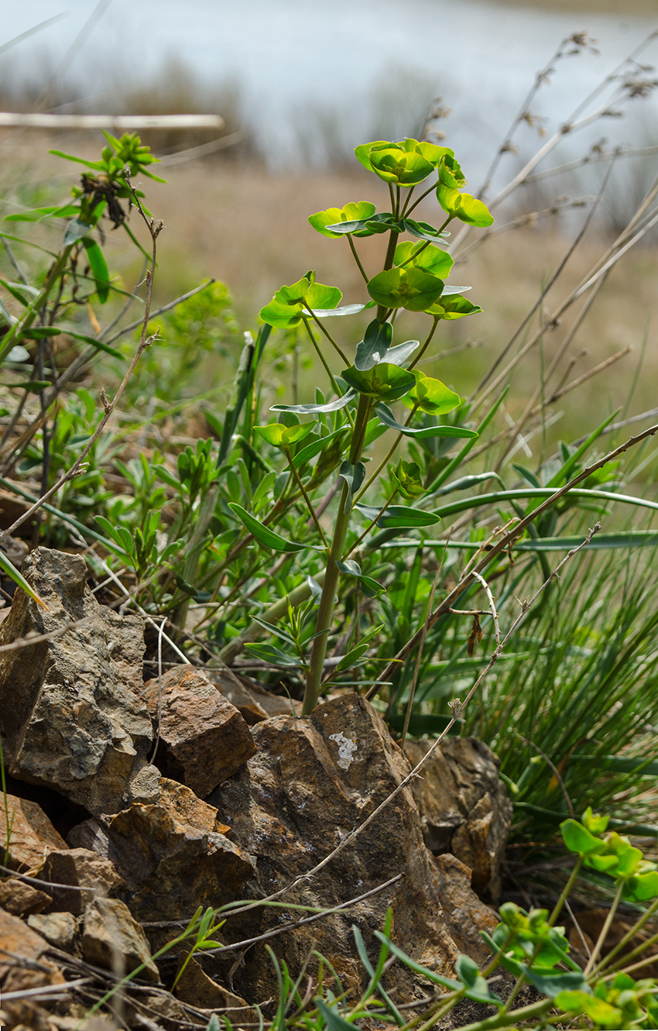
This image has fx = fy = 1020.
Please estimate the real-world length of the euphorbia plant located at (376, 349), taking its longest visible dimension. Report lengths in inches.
9.0 inches

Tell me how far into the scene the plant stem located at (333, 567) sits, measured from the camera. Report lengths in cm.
43.9 centimeters

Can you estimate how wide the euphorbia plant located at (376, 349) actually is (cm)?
8.4 centimeters

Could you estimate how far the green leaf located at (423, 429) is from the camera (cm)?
40.7 centimeters

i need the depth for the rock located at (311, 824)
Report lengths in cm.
43.3 centimeters

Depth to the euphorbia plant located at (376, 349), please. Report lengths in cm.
39.4 centimeters

